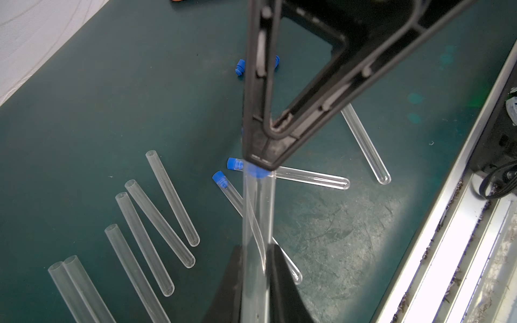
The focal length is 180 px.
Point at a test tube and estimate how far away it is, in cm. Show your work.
Position in the image: (171, 194)
Opposite edges: (149, 151), (197, 245)
Size in pixels = sqrt((197 - 149)**2 + (245 - 151)**2) = 106 px
Actual size ~ 15.5 cm
Distance = focal length * actual size / size in pixels = 180 * 15.5 / 106 = 26.3 cm
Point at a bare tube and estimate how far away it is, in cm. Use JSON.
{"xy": [369, 149], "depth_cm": 23.7}
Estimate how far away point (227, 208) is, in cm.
24.2
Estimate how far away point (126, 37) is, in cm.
36.8
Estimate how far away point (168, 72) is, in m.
0.326
